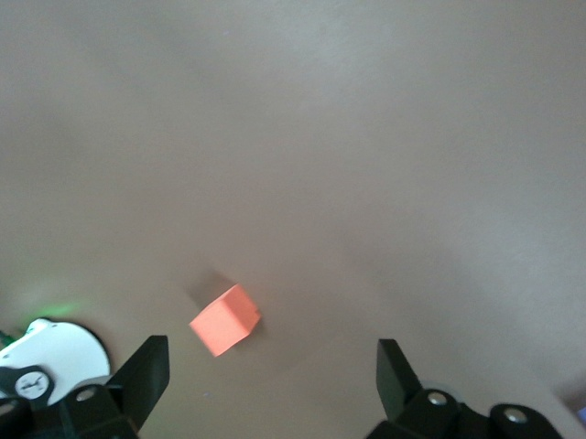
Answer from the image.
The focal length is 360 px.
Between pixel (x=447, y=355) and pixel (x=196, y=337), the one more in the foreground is pixel (x=447, y=355).
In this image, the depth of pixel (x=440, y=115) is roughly 418 mm.
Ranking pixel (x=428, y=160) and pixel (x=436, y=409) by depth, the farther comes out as pixel (x=428, y=160).
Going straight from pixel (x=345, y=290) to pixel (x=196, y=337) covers 253 mm.
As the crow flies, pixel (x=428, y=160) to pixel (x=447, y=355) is 267 mm.
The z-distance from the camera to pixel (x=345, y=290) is 491 mm.
